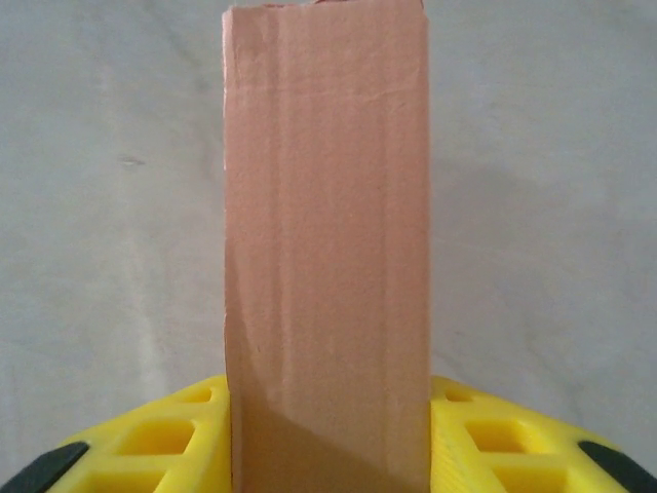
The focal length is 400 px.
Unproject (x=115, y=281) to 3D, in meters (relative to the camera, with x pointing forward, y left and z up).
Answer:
(0.188, 0.097, -0.016)

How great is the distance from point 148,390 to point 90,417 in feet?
0.102

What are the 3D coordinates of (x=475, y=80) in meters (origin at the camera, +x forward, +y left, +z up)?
(0.182, -0.069, 0.076)

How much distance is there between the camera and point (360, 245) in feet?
0.250

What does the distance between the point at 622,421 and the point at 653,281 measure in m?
0.067

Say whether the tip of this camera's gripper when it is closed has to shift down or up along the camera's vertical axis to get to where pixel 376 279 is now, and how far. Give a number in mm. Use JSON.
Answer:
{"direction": "up", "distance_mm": 29}

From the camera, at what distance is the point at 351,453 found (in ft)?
0.251

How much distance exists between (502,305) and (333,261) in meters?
0.139

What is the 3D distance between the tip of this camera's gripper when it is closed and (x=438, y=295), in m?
0.108

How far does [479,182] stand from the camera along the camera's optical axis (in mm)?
184

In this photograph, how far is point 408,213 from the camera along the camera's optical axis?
0.247ft

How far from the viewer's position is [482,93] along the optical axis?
18.2 cm

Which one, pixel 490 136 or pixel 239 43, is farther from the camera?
pixel 490 136

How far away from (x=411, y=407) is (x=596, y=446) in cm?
2.9

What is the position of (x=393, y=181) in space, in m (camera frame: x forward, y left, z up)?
(0.075, -0.013, 0.012)

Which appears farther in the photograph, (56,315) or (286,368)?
(56,315)

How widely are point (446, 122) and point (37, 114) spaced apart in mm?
188

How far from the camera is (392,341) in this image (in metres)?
0.076

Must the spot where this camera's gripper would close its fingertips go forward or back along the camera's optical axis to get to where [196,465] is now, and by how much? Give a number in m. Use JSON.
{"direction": "back", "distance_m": 0.034}

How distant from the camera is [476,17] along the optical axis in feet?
0.593

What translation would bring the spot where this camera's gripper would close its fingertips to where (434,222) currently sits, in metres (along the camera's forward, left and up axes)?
(0.093, -0.050, 0.047)

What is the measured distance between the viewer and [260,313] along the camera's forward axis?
7.8cm

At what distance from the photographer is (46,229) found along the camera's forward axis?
0.613ft

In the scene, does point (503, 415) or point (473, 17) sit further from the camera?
point (473, 17)

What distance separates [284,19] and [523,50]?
0.150m
